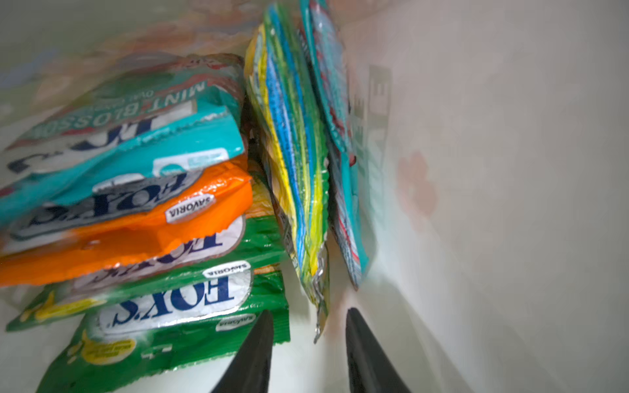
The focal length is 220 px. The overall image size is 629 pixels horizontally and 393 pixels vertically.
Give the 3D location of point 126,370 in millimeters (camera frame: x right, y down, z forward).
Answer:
(-104, 93, 124)

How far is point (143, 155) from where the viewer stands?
94 millimetres

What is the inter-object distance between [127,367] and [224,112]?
0.146 metres

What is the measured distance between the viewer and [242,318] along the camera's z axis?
0.139 m

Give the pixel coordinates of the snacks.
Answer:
[163, 210]

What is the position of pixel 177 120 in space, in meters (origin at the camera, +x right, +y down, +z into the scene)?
(-0.059, -0.031, 0.097)

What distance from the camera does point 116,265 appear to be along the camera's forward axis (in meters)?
0.100

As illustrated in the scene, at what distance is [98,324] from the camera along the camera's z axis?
0.134 metres

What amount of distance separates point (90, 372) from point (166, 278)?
66 millimetres

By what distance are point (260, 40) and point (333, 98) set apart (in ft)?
0.117

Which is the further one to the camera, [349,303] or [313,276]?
[349,303]

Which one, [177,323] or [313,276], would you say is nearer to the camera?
[313,276]

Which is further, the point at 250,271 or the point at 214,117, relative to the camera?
the point at 250,271

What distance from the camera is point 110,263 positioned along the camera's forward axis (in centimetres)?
10.0

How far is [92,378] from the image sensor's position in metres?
0.121

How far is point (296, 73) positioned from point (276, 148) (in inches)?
1.15

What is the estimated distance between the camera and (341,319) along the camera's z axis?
141 mm

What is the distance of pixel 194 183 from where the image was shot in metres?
0.116
